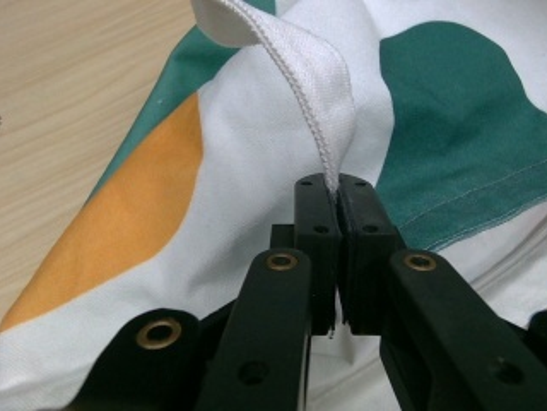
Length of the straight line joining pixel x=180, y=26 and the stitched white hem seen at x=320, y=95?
245 mm
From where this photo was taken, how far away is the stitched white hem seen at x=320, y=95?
104 mm
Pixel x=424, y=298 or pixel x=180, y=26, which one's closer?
pixel x=424, y=298
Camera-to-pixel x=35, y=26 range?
311 mm
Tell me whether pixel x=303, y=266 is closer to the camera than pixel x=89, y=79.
yep
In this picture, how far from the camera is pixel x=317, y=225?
87 mm
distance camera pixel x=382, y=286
81 mm
